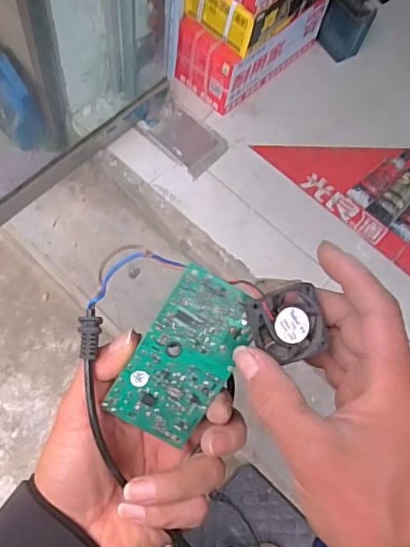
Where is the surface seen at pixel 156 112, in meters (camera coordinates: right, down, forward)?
(-0.132, -0.432, 1.393)

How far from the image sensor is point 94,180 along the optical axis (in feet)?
4.851

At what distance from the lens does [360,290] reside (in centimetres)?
28.0

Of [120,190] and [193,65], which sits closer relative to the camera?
[193,65]

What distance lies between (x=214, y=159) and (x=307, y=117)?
0.297m

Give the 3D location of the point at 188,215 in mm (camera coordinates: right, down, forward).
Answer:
(-42, -144, 1304)

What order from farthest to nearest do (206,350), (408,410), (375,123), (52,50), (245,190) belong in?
(375,123)
(245,190)
(52,50)
(206,350)
(408,410)

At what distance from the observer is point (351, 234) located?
1.313 metres

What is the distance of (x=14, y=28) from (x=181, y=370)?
4.031ft

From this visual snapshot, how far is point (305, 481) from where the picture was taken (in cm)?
25.5

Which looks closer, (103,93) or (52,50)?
(52,50)

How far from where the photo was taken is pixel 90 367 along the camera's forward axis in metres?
0.296

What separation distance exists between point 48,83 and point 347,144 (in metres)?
0.799

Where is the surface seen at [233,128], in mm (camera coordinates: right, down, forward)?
(74, -388, 1403)

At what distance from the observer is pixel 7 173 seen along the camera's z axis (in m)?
1.136

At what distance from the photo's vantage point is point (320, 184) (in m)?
1.373

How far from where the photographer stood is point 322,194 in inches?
53.79

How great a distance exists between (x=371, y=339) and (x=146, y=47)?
1.363 meters

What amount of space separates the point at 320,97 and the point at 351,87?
102mm

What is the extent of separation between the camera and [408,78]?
60.46 inches

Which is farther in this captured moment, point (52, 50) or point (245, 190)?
point (245, 190)

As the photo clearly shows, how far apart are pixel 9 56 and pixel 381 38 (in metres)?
1.062

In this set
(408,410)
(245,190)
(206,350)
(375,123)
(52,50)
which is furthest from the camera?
(375,123)
